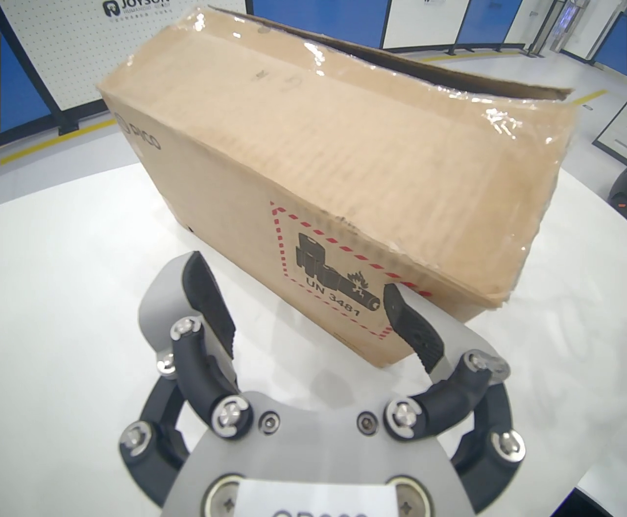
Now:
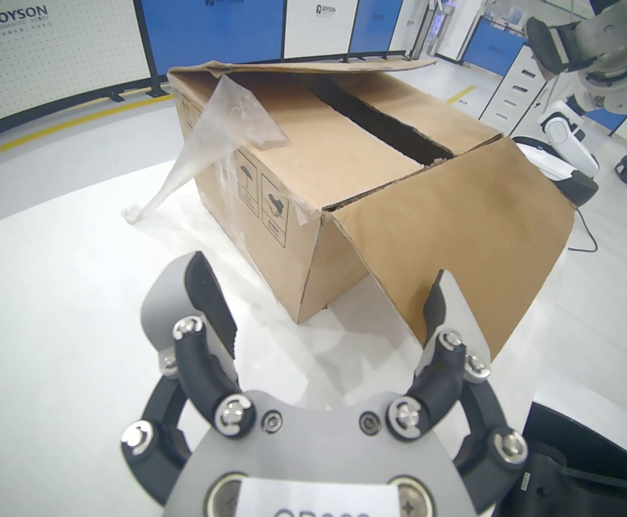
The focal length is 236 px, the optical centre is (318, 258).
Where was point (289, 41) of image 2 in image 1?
[391, 30]
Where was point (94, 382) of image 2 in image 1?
[107, 331]
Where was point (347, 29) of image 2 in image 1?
[457, 18]
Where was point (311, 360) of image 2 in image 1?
[292, 371]
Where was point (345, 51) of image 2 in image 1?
[451, 41]
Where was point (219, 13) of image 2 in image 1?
[323, 4]
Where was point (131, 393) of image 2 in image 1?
[128, 350]
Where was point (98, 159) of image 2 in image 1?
hidden
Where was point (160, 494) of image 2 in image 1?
on the gripper
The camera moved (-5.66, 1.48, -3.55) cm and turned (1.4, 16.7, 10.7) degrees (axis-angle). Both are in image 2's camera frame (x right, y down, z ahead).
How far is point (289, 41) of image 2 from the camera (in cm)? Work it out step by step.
Same point in image 1: (391, 30)
Lens distortion: too large to triangulate
Estimated depth: about 244.3 cm
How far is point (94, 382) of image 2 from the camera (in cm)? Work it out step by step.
Same point in image 1: (107, 331)
Lens distortion: too large to triangulate
Estimated depth: about 19.0 cm
